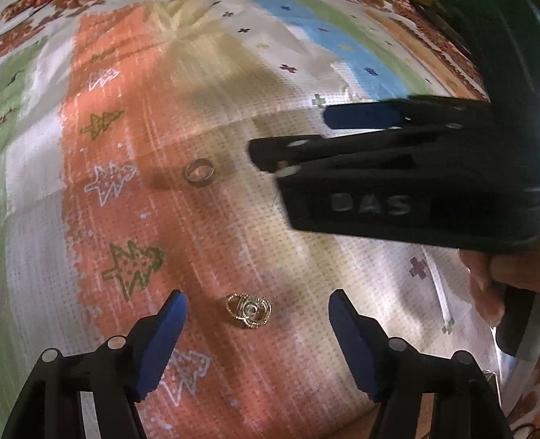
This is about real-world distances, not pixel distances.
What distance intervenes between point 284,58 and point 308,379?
0.303 metres

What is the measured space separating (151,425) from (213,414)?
0.039 meters

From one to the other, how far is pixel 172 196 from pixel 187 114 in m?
0.077

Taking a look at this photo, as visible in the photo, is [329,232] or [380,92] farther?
[380,92]

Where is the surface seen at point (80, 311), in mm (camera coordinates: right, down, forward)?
(-115, 55, 113)

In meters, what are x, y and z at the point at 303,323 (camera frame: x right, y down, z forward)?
(0.021, 0.063, 0.142)

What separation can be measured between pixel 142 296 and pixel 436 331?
217 mm

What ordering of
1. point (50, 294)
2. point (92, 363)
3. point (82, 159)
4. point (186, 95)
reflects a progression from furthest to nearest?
point (186, 95), point (82, 159), point (50, 294), point (92, 363)

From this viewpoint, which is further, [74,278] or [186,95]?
[186,95]

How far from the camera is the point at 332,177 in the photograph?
2.54 inches

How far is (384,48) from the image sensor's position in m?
0.359

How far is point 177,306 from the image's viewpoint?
0.329 ft

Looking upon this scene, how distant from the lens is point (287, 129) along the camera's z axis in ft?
0.652

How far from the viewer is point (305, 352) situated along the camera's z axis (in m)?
0.135

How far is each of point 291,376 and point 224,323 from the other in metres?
0.052

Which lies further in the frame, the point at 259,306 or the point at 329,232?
the point at 259,306

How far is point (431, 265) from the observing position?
0.180 meters

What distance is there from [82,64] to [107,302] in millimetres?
280

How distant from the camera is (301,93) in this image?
0.219 m

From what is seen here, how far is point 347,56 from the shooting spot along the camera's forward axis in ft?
0.933

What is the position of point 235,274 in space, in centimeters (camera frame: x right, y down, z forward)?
(-2.0, 3.3, 14.6)

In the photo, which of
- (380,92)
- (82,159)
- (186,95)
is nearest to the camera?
(82,159)

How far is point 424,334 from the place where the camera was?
15.3 centimetres
